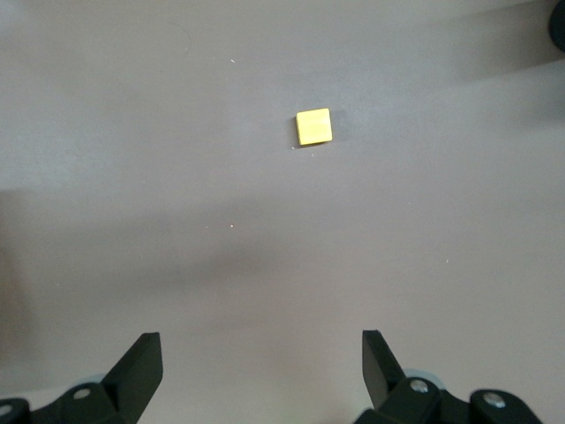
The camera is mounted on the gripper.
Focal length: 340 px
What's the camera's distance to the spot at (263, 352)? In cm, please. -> 65.1
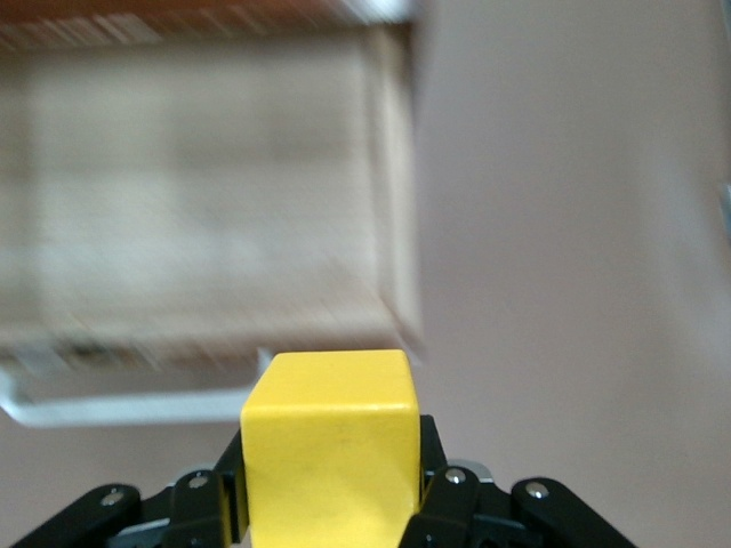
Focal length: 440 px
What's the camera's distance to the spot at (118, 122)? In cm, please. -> 30.8
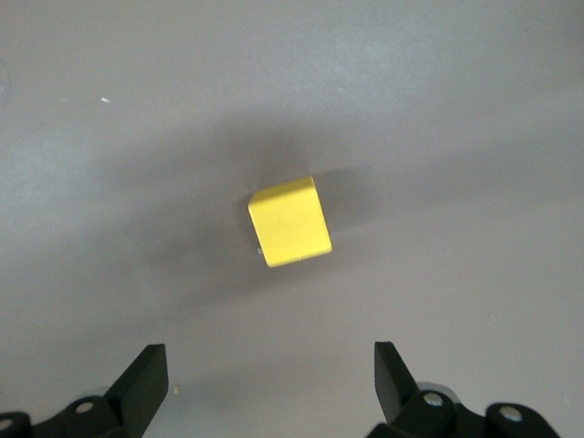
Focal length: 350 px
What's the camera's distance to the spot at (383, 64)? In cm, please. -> 26.7
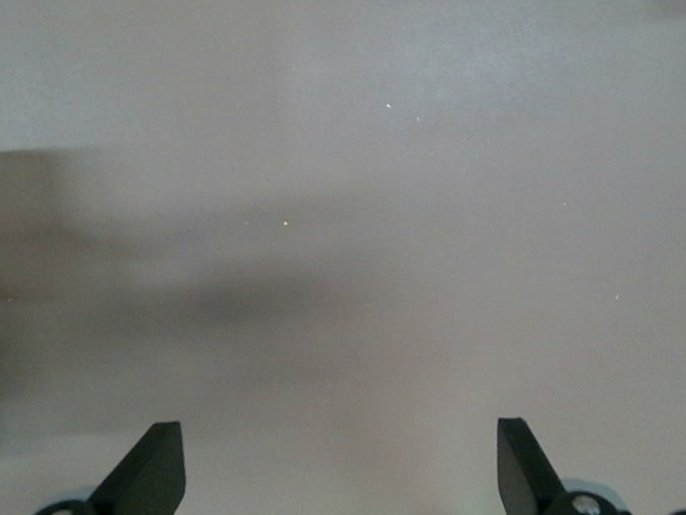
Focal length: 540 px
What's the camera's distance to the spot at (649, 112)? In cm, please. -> 55.0
